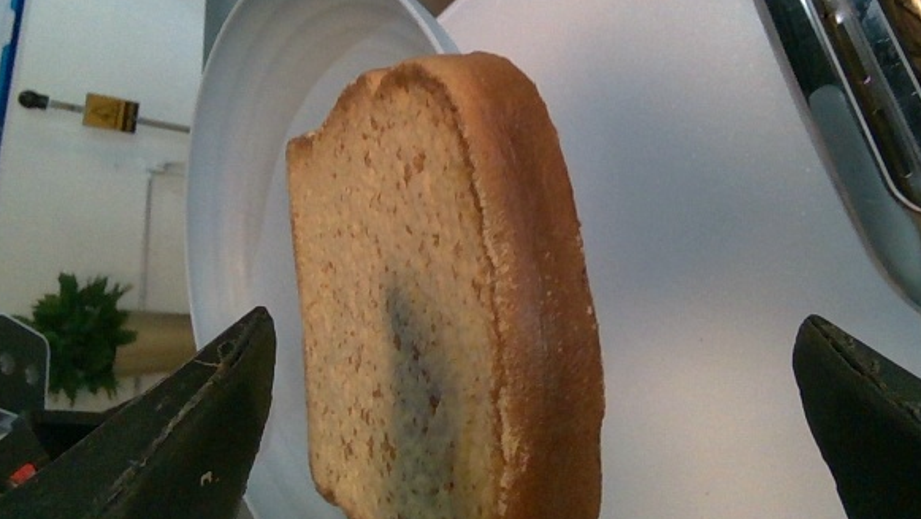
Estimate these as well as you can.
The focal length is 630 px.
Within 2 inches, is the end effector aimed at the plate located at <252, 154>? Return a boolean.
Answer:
false
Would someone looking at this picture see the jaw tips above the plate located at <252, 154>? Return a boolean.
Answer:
False.
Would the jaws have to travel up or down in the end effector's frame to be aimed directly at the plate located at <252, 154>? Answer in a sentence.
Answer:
The gripper should go down.
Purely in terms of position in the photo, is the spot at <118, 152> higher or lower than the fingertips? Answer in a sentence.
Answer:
In the photo, the spot at <118, 152> appears higher than the fingertips.
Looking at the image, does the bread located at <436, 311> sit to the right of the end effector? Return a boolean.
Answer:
false
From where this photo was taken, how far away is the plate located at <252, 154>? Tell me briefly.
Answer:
Roughly 10.7 inches from the viewpoint.
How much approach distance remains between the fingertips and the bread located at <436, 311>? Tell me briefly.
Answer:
Still 0.5 inches.
